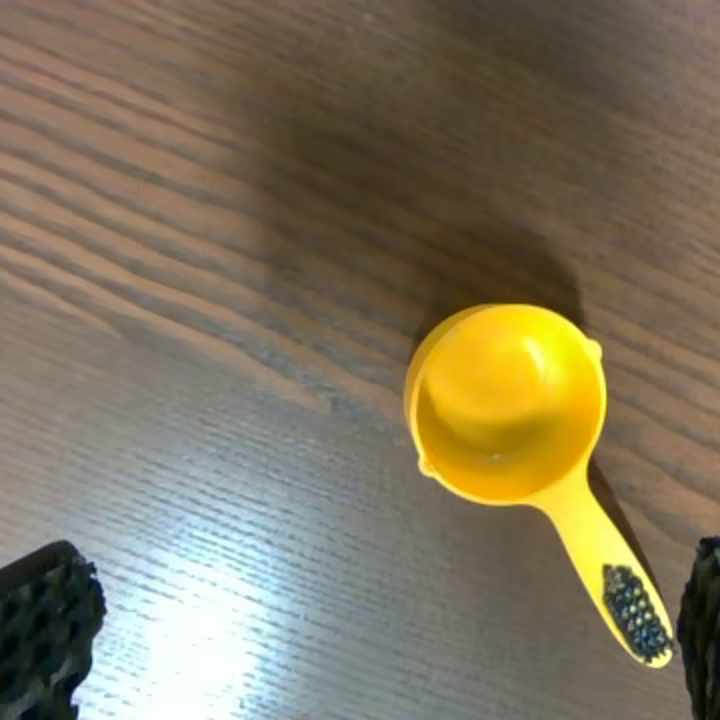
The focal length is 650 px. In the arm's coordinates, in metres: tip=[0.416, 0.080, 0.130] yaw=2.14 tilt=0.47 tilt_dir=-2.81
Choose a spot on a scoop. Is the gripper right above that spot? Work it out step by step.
Scoop: pixel (509, 401)
Going straight down, the gripper lands at: (347, 455)
Error right in the picture ≈ 0.057 m
Error up in the picture ≈ 0.019 m
Picture right, in the arm's axes = (cos(yaw), sin(yaw)) = (cos(2.14), sin(2.14)) = (-0.539, 0.842)
Picture up, in the arm's axes = (-sin(yaw), cos(yaw)) = (-0.842, -0.539)
Move = error right × picture right + error up × picture up = 0.057 × (-0.539, 0.842) + 0.019 × (-0.842, -0.539) = (-0.047, 0.038) m
New position = tip + move = (0.416, 0.080) + (-0.047, 0.038) = (0.369, 0.118) m
Distance to move = √((-0.047)² + 0.038²) = 0.060 m
Lined up (within 0.02 m)? 0.060 ≥ 0.02, so no
